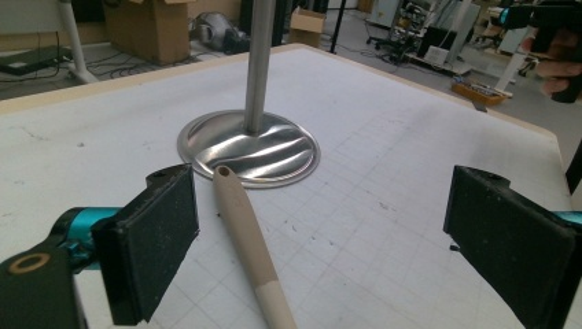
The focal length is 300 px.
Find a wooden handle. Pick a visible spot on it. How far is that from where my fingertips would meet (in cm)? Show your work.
Where the fingertips would meet: at (316, 184), depth ≈ 11.4 cm
Wooden handle: at (235, 209), depth ≈ 22.0 cm
Ahead = object depth - fingertip depth = 22.0 - 11.4 = 10.6 cm
Right of the fingertips ≈ -5.1 cm
Down from the fingertips ≈ 2.6 cm
Total distance = √(ahead² + right² + down²) = √(10.6² + (-5.1)² + 2.6²) = 12.0 cm
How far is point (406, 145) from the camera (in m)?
0.375
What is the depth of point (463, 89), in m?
2.715
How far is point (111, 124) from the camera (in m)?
0.309
